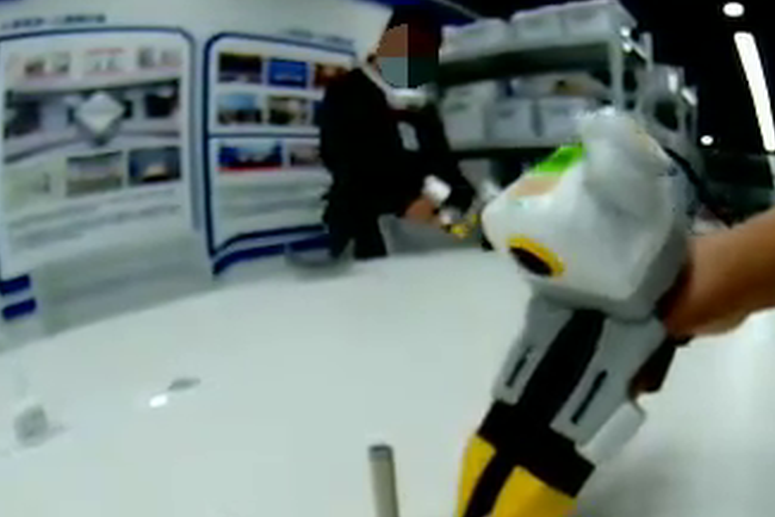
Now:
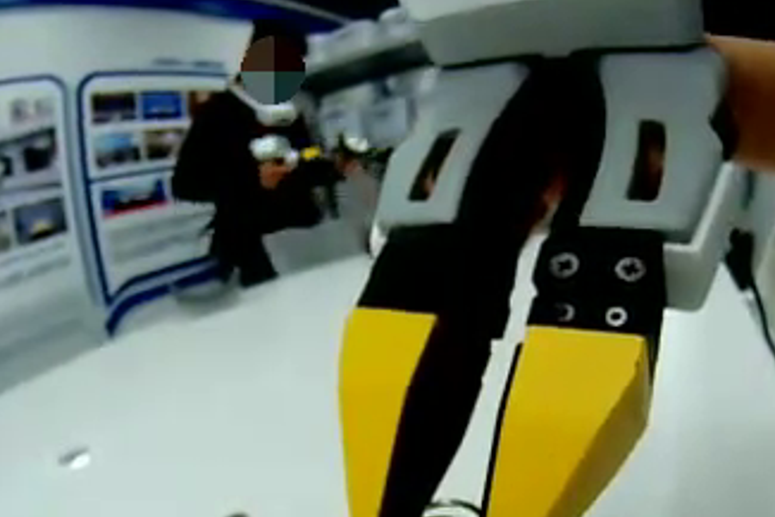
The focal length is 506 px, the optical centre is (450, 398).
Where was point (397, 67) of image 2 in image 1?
[522, 69]
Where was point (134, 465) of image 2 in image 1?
[250, 401]
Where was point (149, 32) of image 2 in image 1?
[281, 0]
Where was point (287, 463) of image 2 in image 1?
[405, 420]
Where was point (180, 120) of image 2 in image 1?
[304, 90]
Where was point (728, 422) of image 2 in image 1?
out of view
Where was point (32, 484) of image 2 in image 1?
[140, 403]
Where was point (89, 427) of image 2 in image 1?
[201, 362]
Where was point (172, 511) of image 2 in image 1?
[290, 445]
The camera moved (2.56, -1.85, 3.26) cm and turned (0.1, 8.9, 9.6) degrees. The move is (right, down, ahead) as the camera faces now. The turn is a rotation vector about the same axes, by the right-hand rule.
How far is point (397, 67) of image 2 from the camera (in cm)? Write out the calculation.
In image 1: (522, 69)
Lens distortion: too large to triangulate
Estimated depth ~ 247.6 cm
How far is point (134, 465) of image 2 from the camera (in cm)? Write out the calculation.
In image 1: (250, 401)
Lens distortion: too large to triangulate
Estimated depth ~ 36.6 cm
